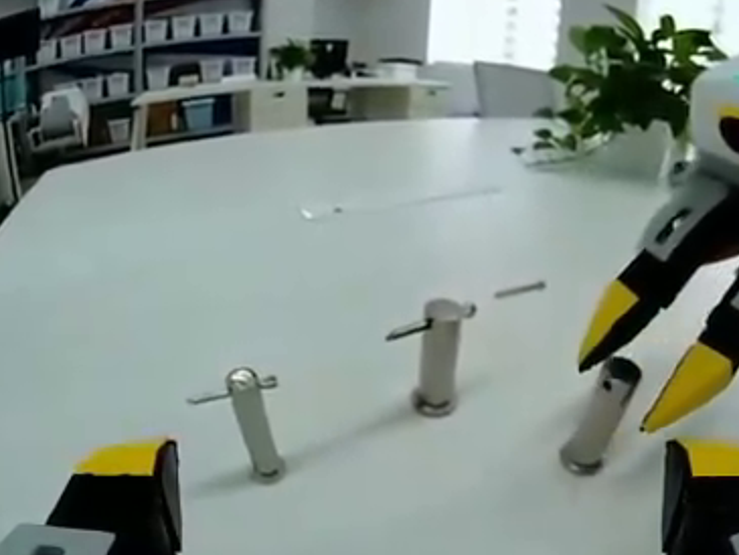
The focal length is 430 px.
Measure the surface at [416, 154] to the surface at [215, 446], straight line. Measure in cm. No need to be exact. Digits only.
68
Okay, the surface at [312, 519] versus the surface at [470, 106]: which one's closer to the camera?
surface at [312, 519]
Estimate the extra distance from the camera to the surface at [333, 17] compared with the surface at [580, 244]. Measure in cm. No need to be exact. Digits only.
441
So how far away from us is the surface at [416, 154] in this picture (cm)? No need to be exact. Digits only.
78
depth from camera for the surface at [493, 414]
Measure in cm. No need to be exact. Digits only.
23
what is distance of the surface at [215, 446] to the camera
Measure in cm. No need to be exact. Digits only.
21
